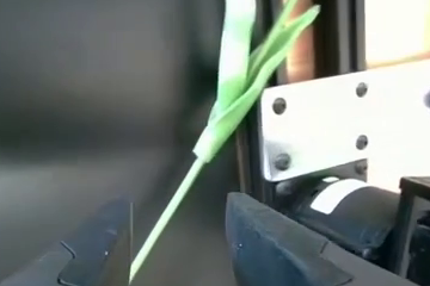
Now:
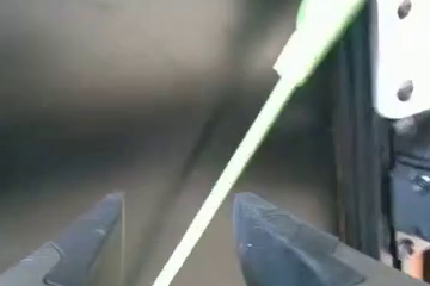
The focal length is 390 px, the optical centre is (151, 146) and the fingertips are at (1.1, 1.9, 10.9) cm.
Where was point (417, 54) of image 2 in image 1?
[295, 136]
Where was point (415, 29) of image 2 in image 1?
[292, 120]
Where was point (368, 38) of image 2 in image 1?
[256, 127]
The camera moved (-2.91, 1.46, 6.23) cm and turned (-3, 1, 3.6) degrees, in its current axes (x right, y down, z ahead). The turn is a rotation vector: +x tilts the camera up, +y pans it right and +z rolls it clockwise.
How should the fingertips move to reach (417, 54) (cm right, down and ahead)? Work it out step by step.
Same point in image 1: (295, 136)
Lens distortion: small
Corrected for the turn = (295, 136) rotated by (3, -1, -3.6) degrees = (286, 107)
Parallax in x = 286 - 417 = -131 px
Pixels from centre = 286 - 151 = 135 px
Depth = (focal length · move right - pixels from centre · move ahead) / parallax = (390 · (-2.91) - 135 · 6.23) / (-131) = (-1134.9 - 841.05) / (-131) = -1975.95 / (-131) = 15.1 cm
Right of the camera ≈ 10.5 cm
Down from the camera ≈ -3.6 cm
Offset = (right, down, depth) - fingertips = (10.5, -3.6, 15.1) - (1.1, 1.9, 10.9) = (9.4, -5.5, 4.2) cm
Would closing now pinch that exact spot? no
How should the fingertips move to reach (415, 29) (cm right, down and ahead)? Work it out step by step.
Same point in image 1: (292, 120)
Lens distortion: small
Corrected for the turn = (292, 120) rotated by (3, -1, -3.6) degrees = (283, 91)
Parallax in x = 283 - 415 = -132 px
Pixels from centre = 283 - 151 = 132 px
Depth = (focal length · move right - pixels from centre · move ahead) / parallax = (390 · (-2.91) - 132 · 6.23) / (-132) = (-1134.9 - 822.36) / (-132) = -1957.26 / (-132) = 14.8 cm
Right of the camera = (x - centre x) · depth / focal length = (415 - 151) · 14.8 / 390 = 10.0 cm
Down from the camera = (y - centre y) · depth / focal length = (29 - 146) · 14.8 / 390 = -4.4 cm
Offset = (right, down, depth) - fingertips = (10.0, -4.4, 14.8) - (1.1, 1.9, 10.9) = (8.9, -6.3, 3.9) cm
Would closing now pinch that exact spot? no
